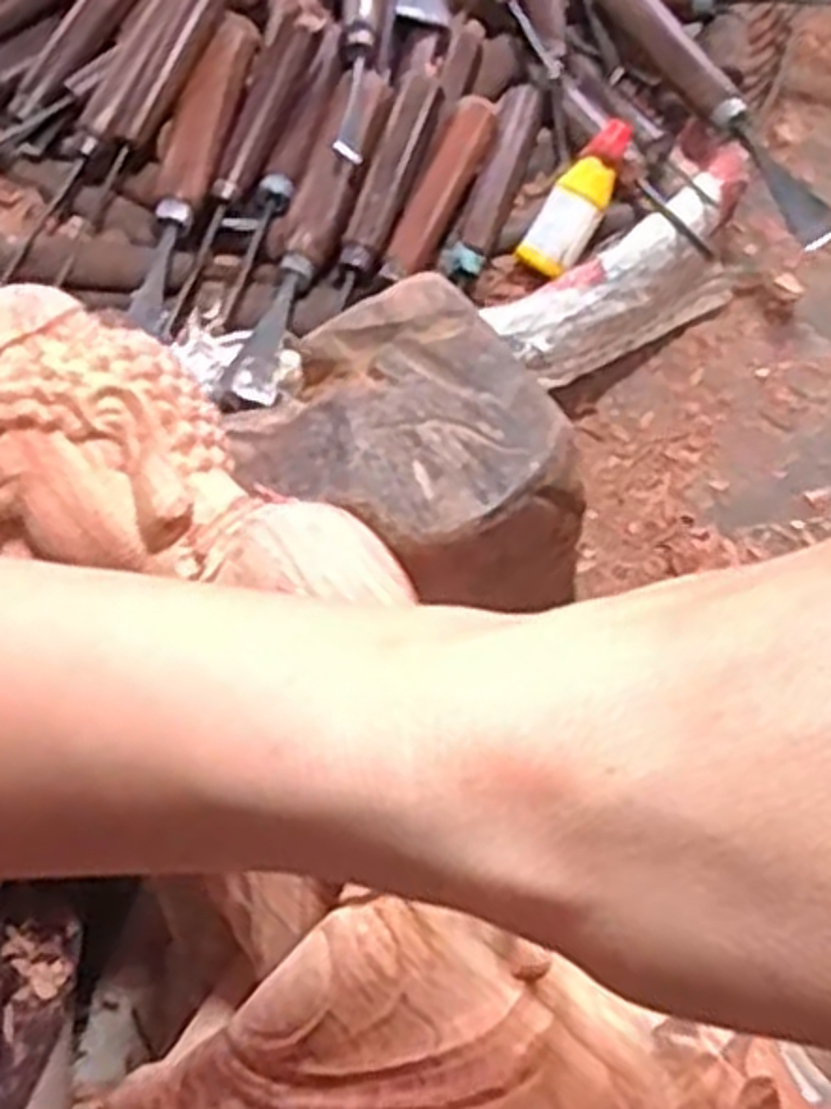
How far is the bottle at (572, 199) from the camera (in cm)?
53.1
